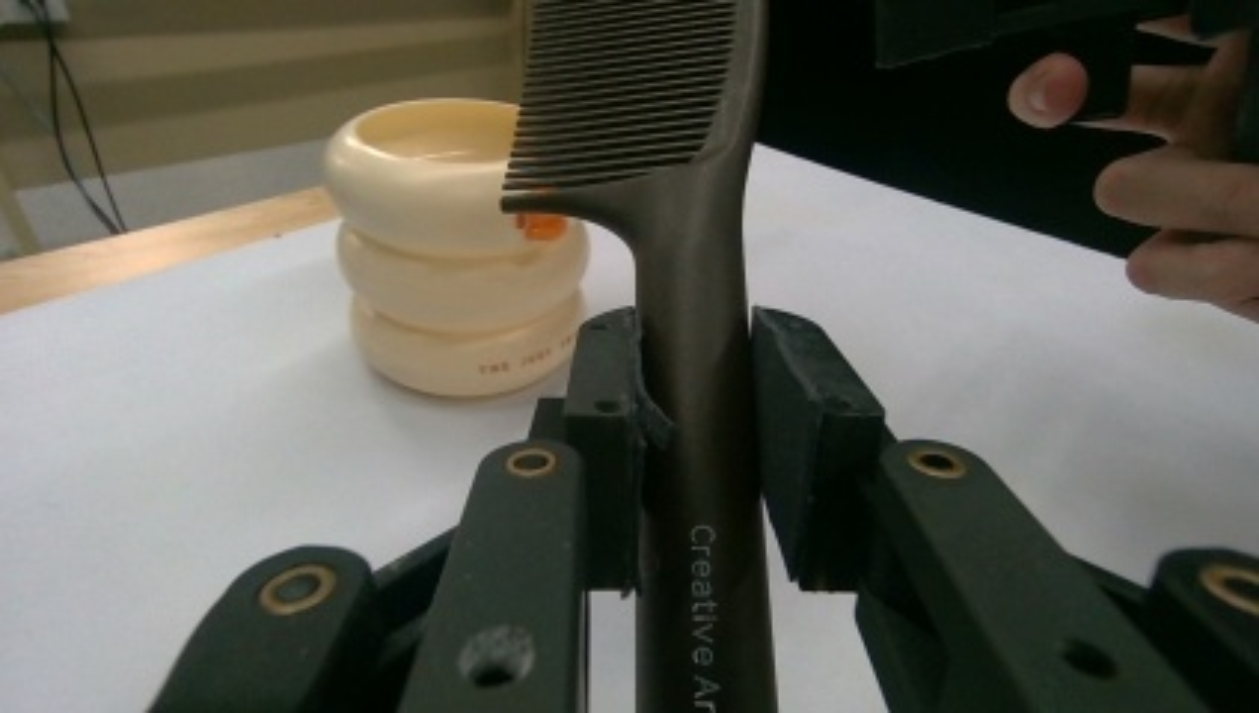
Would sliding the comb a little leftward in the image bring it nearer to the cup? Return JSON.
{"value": "yes"}
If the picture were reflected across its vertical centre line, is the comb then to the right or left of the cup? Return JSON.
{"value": "left"}
